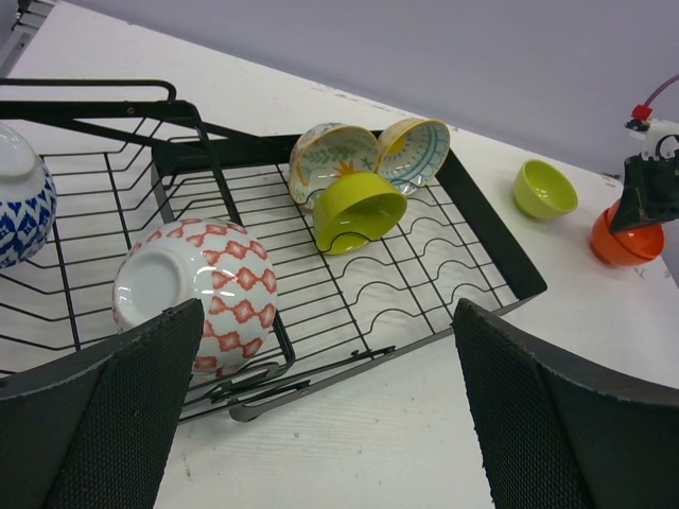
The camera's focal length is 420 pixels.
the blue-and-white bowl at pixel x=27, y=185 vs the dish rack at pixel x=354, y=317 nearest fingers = blue-and-white bowl
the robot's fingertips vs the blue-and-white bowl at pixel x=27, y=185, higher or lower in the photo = lower
